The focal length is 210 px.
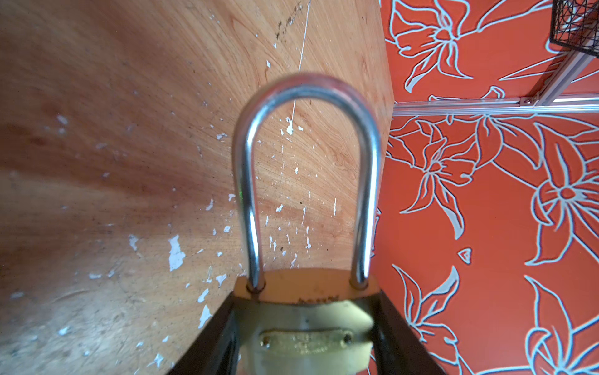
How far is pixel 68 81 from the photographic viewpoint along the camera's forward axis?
0.082 meters

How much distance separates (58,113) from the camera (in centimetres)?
8.1

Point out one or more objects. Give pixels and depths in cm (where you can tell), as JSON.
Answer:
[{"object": "big padlock", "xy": [308, 324]}, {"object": "steel shackle", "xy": [306, 155], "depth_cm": 24.8}]

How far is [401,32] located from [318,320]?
63.9 cm

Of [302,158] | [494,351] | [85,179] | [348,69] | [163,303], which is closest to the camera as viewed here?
[85,179]

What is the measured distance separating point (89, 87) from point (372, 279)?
0.457 feet

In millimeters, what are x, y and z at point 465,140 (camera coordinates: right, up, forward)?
(526, 120, 685)

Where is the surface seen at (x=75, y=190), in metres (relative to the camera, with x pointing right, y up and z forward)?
(-0.095, -0.004, 0.087)

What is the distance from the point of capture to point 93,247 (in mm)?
94

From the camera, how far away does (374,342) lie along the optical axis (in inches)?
3.30

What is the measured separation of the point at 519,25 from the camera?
446 millimetres

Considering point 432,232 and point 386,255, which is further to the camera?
point 386,255

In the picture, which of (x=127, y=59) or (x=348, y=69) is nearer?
(x=127, y=59)

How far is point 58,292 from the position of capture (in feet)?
0.283

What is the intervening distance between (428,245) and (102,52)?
785mm

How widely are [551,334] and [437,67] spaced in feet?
2.259

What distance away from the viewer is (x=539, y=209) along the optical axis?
22.27 inches

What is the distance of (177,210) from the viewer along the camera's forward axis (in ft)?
0.409
